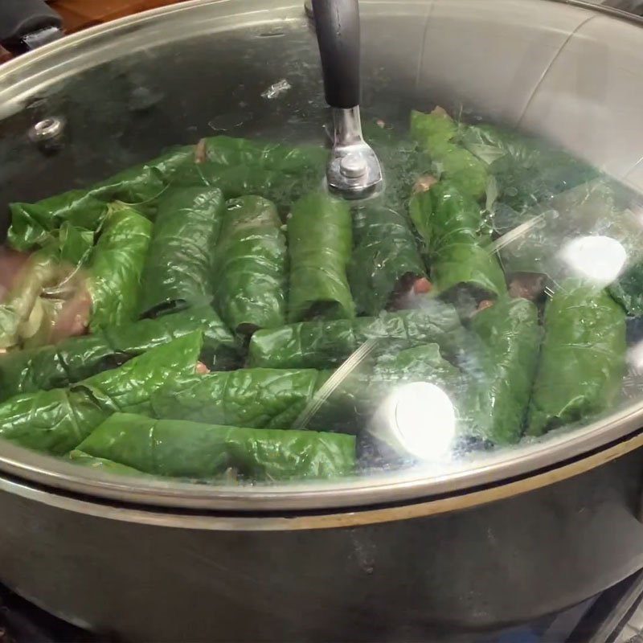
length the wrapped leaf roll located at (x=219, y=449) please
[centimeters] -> 11.5 centimeters.
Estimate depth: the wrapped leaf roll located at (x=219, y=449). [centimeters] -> 43.3 centimeters.
